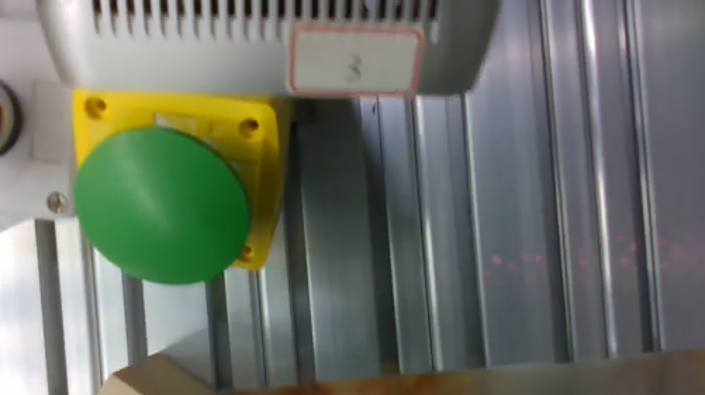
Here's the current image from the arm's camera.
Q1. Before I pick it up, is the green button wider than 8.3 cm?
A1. nope

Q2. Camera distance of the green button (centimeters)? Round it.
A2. 20

